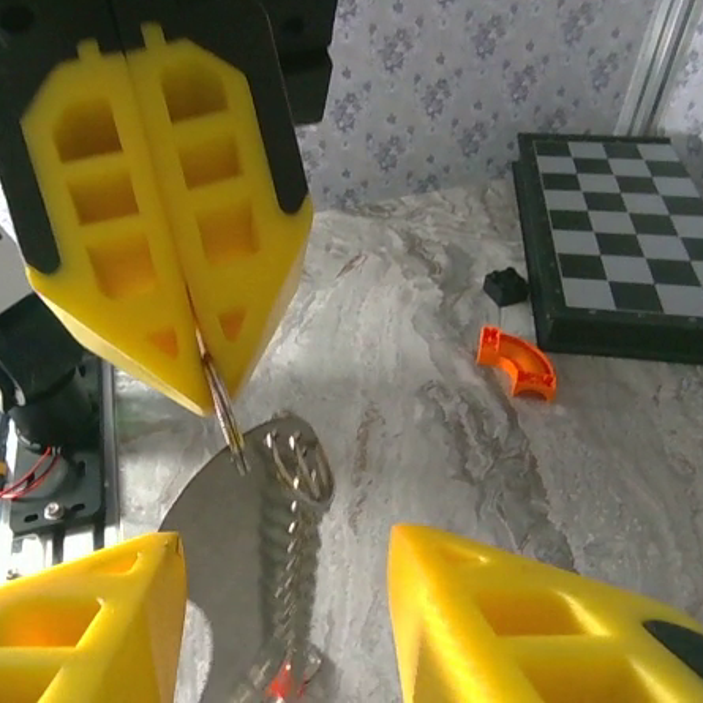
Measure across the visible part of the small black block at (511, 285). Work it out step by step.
True size ≈ 3.7 cm
Opposite edges: (488, 293), (524, 281)
Size in the image = √((524 - 488)² + (293 - 281)²) = 38 px
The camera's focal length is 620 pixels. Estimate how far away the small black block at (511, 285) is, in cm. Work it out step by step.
Distance from the camera = focal length × true size / size in the image = 620 × 3.7 / 38 = 60.4 cm
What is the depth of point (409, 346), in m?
0.576
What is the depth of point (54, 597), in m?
0.072
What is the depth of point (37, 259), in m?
0.104
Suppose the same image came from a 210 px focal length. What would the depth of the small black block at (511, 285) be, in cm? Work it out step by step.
Distance from the camera = focal length × true size / size in the image = 210 × 3.7 / 38 = 20.4 cm
